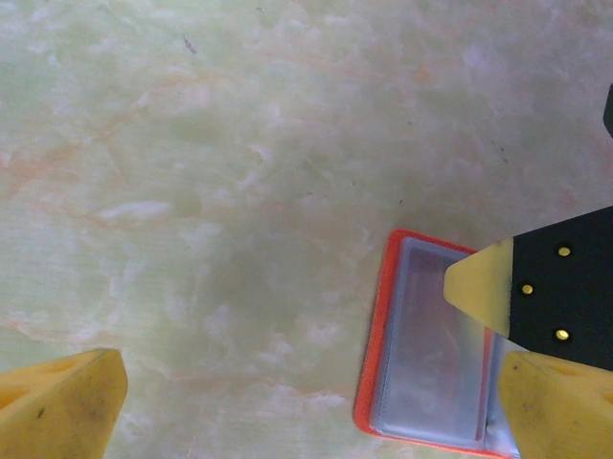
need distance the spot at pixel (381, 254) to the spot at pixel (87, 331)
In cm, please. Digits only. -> 14.1
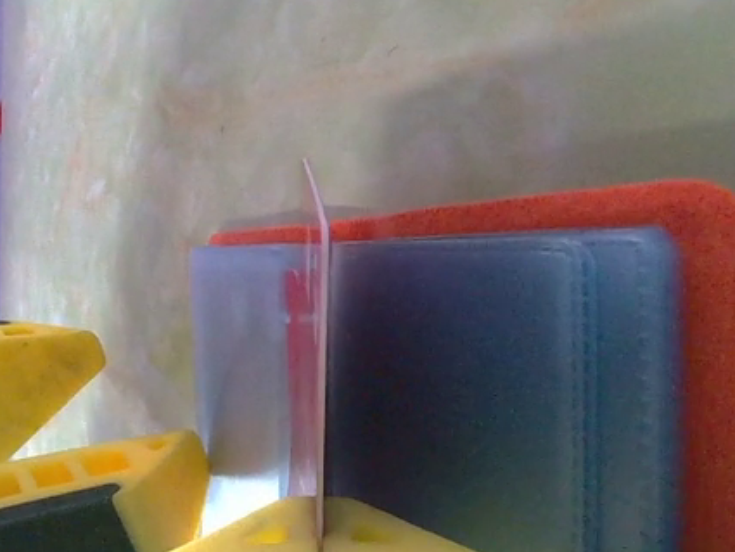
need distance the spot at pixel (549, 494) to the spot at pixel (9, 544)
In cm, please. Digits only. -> 10.1
